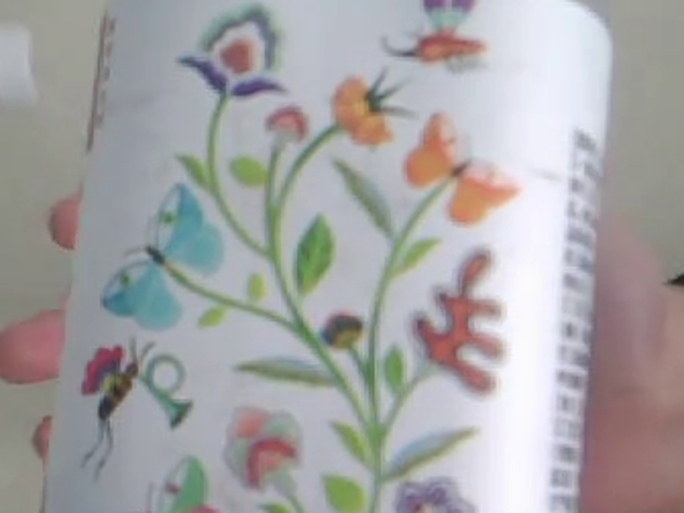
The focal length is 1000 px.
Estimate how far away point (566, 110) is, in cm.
9.8
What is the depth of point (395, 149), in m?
0.093
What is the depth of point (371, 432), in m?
0.089
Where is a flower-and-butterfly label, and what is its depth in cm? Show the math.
Pixel: (328, 397)
Endpoints: (60, 399), (568, 438)
Apparent size = √((568 − 60)² + (438 − 399)²) = 509 px
Physical size ≈ 4.9 cm
Distance = focal length × physical size / apparent size = 1000 × 4.9 / 509 = 9.6 cm
